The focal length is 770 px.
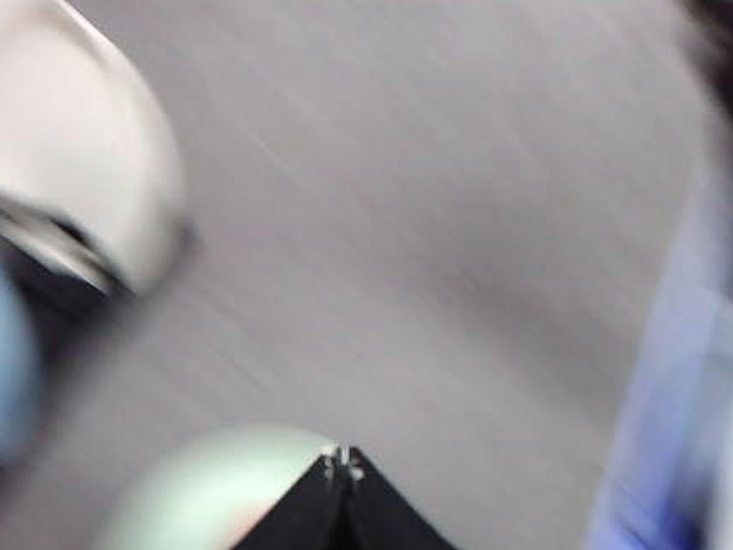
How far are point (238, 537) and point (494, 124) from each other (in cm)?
38.6

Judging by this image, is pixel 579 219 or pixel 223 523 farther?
pixel 579 219

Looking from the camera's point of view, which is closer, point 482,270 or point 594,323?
point 594,323

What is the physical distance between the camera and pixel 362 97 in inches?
27.02

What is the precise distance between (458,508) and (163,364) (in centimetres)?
22.9

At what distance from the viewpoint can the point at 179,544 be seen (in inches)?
17.59

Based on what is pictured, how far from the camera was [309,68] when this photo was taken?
72.1cm

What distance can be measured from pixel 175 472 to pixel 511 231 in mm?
292

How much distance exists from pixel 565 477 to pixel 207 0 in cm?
60.1

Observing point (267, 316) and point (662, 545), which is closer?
point (662, 545)

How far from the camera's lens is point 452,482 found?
0.457 meters

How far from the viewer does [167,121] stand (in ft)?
2.298

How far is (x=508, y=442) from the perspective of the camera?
46.9 centimetres

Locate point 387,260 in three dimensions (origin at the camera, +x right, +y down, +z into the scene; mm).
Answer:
(16, -11, 571)

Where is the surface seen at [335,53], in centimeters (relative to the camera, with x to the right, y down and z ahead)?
(-2.9, -20.5, 72.9)

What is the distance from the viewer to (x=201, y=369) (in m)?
0.530

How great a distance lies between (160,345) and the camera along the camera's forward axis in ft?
1.794

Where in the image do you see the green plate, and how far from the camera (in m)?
[184,521], 0.454 m
